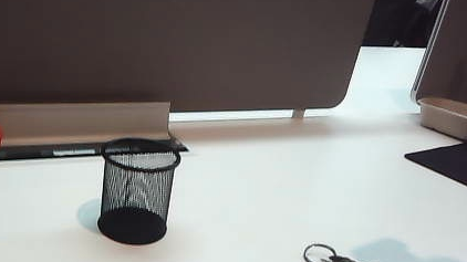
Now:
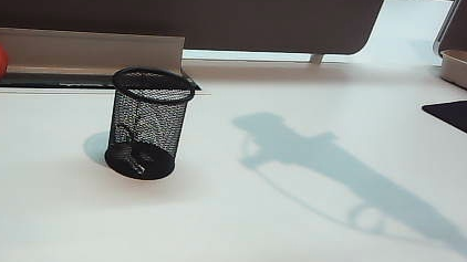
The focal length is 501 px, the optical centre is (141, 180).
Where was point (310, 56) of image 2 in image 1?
[292, 112]
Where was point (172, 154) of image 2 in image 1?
[163, 217]
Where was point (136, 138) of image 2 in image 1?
[127, 204]
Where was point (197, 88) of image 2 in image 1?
[185, 151]
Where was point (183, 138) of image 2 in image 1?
[173, 202]
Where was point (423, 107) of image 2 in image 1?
[405, 155]
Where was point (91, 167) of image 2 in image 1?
[84, 236]
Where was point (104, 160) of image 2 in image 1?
[97, 228]
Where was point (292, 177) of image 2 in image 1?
[282, 234]
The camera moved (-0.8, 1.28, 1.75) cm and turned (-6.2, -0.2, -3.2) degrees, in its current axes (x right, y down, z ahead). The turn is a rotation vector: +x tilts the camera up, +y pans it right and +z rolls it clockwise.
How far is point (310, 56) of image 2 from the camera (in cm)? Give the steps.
Match in image 1: (292, 112)
Lens distortion: small
With the camera's turn undone = (292, 112) rotated by (6.2, 0.2, 3.2) degrees = (302, 65)
Parallax in y = 65 - 56 = 9 px, too small to triangulate
Estimated depth ≈ 102.1 cm
